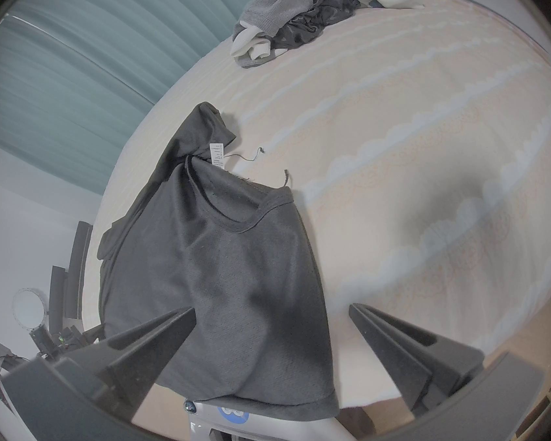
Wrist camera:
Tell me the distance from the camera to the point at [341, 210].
112 millimetres.
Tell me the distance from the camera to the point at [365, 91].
132 millimetres.
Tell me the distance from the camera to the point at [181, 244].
160 millimetres.
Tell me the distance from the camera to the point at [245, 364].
100 millimetres.
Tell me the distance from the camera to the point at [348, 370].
78 millimetres.
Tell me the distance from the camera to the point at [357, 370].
75 millimetres.
